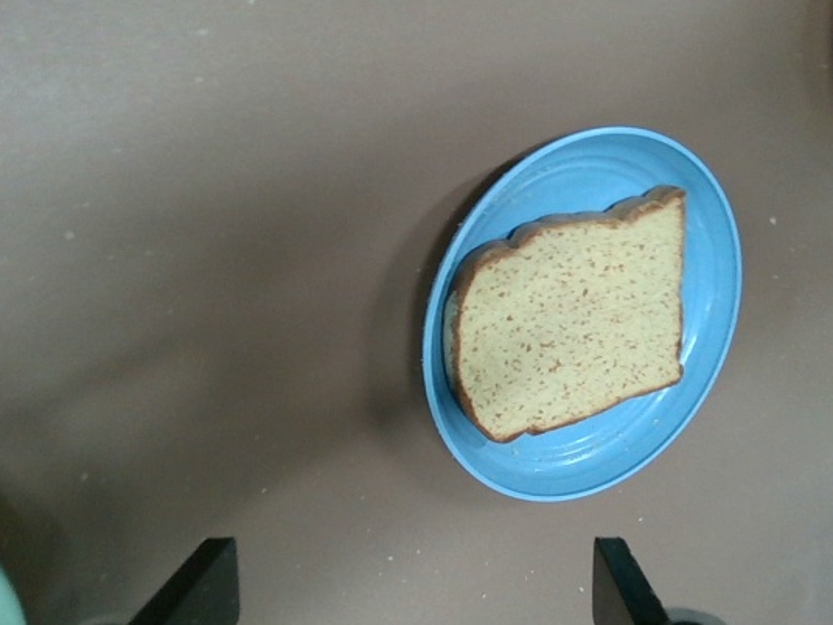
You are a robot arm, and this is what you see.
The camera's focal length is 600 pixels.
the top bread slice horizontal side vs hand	right
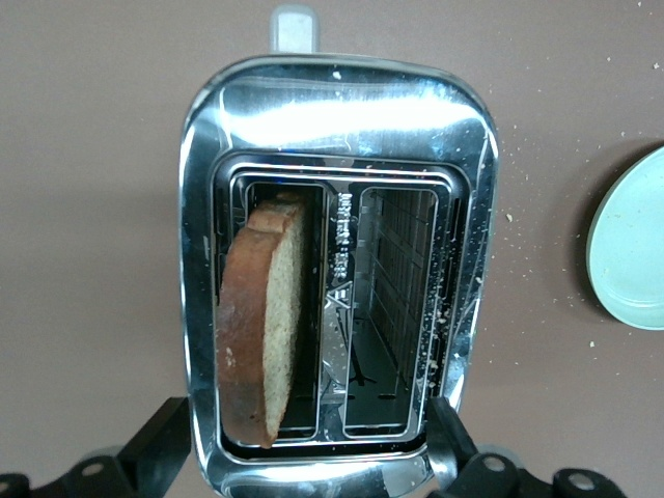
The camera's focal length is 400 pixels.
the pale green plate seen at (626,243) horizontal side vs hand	right
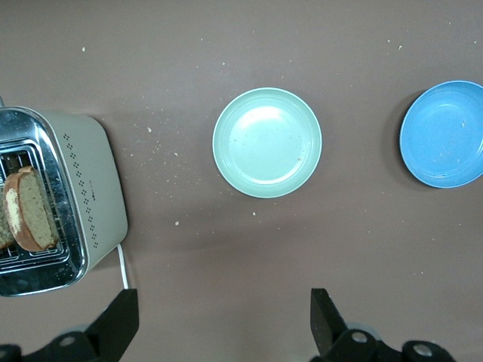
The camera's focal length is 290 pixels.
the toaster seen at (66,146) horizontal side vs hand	left
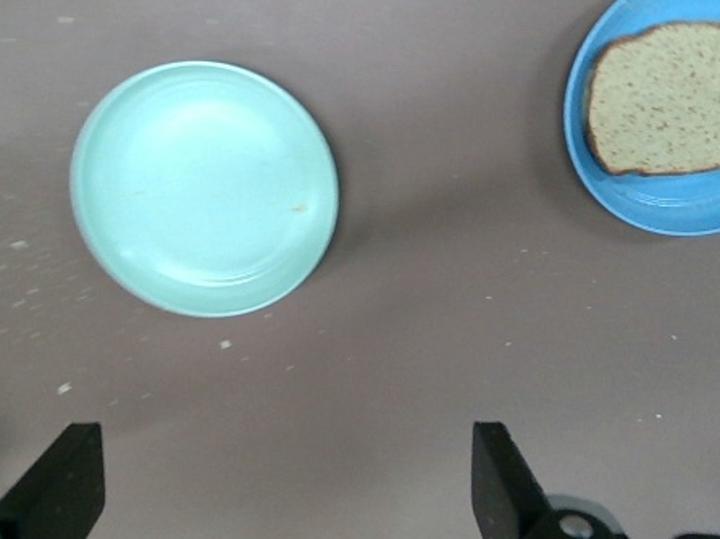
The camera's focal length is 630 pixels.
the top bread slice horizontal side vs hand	right
